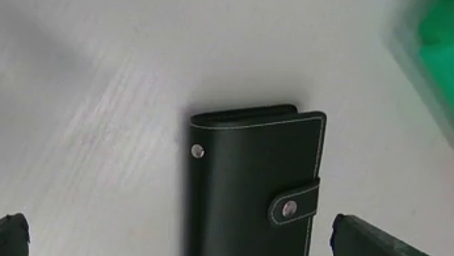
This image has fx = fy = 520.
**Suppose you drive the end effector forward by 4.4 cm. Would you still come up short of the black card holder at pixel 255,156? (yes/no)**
yes

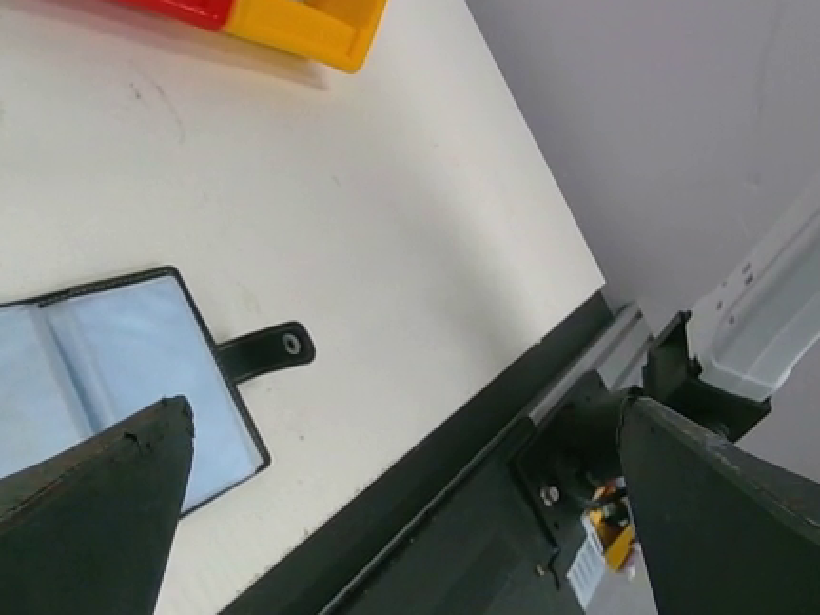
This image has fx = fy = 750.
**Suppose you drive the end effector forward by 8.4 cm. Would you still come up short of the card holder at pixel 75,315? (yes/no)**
yes

